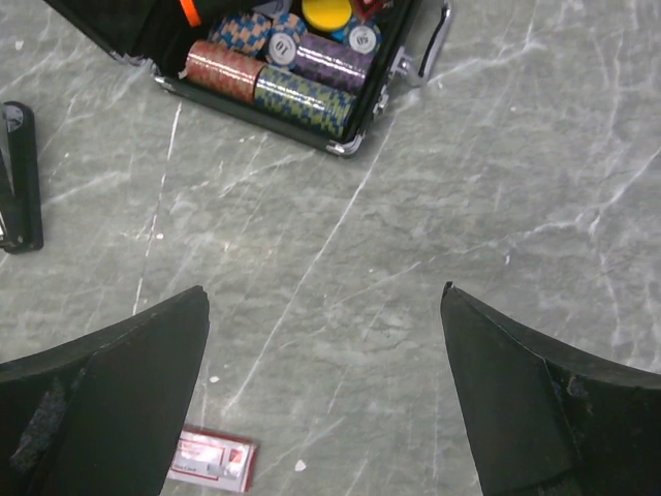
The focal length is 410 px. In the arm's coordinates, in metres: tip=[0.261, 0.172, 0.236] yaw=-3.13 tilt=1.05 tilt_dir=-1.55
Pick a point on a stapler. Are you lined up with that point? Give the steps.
Stapler: at (22, 233)
Spot straight below the gripper: (340, 310)
Offset right in the picture ≈ -0.286 m
Offset up in the picture ≈ 0.067 m
Picture right, in the arm's axes = (cos(yaw), sin(yaw)) = (cos(-3.13), sin(-3.13)) = (-1.000, -0.012)
Picture up, in the arm's axes = (-sin(yaw), cos(yaw)) = (0.012, -1.000)
Move = offset right × picture right + offset up × picture up = -0.286 × (-1.000, -0.012) + 0.067 × (0.012, -1.000) = (0.287, -0.064) m
New position = tip + move = (0.261, 0.172) + (0.287, -0.064) = (0.548, 0.108) m
Length of the move = √(0.287² + (-0.064)²) = 0.294 m
Lined up (within 0.02 m)? 0.294 ≥ 0.02, so no
